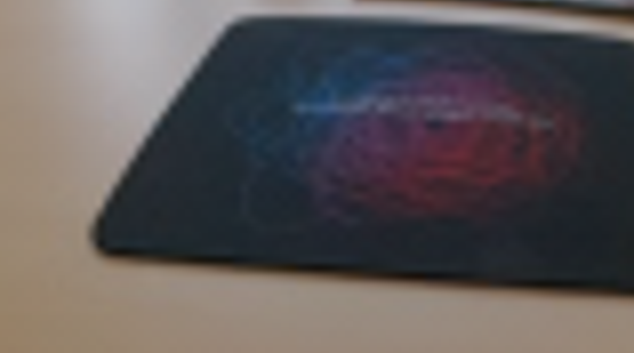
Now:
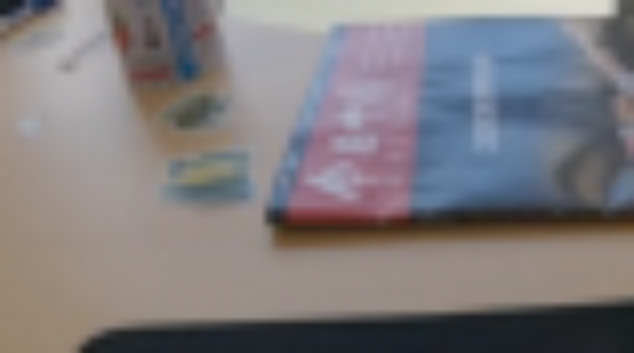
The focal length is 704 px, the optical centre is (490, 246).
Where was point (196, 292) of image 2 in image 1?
[304, 11]
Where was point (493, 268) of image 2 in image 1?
[474, 16]
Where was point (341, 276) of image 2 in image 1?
[389, 10]
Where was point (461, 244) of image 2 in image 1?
[458, 7]
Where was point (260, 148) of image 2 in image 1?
out of view
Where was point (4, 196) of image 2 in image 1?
out of view
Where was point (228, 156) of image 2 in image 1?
out of view
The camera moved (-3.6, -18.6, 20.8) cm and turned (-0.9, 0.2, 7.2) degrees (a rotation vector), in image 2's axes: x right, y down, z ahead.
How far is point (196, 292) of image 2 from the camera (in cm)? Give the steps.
Same point in image 1: (304, 11)
Lens distortion: too large to triangulate
Depth by eye ≈ 28.4 cm
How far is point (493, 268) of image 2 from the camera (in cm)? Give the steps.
Same point in image 1: (474, 16)
Lens distortion: too large to triangulate
Depth by eye ≈ 29.3 cm
